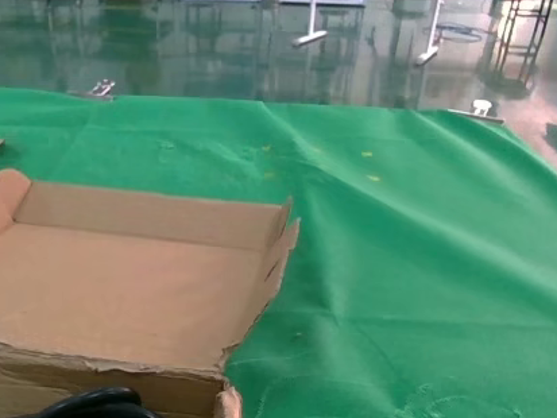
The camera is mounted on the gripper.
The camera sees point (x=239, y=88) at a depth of 277 cm.
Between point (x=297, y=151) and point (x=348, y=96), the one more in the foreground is point (x=297, y=151).
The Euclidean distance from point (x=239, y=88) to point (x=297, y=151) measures 226 cm.
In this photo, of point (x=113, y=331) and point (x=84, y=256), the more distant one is point (x=84, y=256).
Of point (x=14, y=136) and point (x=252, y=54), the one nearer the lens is point (x=14, y=136).
